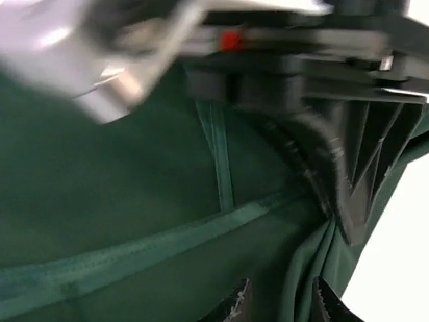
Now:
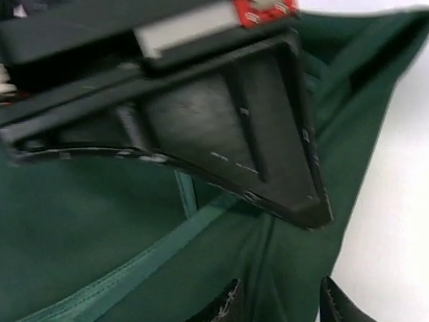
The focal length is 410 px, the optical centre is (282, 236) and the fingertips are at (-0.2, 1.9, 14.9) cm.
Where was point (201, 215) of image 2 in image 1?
[249, 209]
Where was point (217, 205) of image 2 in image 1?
[262, 205]
